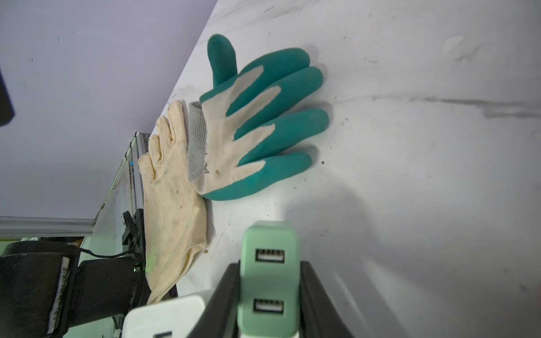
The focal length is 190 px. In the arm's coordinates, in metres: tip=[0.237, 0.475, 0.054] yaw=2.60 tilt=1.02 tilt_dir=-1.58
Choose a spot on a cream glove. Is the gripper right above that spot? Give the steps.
Cream glove: pixel (172, 199)
Where the gripper would land: (304, 267)
Gap right in the image: about -0.182 m
Gap up in the image: about 0.061 m
Image right, in the arm's axes = (cos(yaw), sin(yaw)) = (cos(2.60), sin(2.60)) = (-0.857, 0.516)
Image up, in the arm's axes = (-sin(yaw), cos(yaw)) = (-0.516, -0.857)
Move = gap right * image right + gap up * image up = -0.182 * (-0.857, 0.516) + 0.061 * (-0.516, -0.857) = (0.124, -0.146) m
Target = tip + move = (0.237, 0.475) + (0.124, -0.146) = (0.361, 0.329) m
Distance to move = sqrt(0.124^2 + (-0.146)^2) = 0.192 m
Lined up (within 0.02 m)? 0.192 >= 0.02, so no
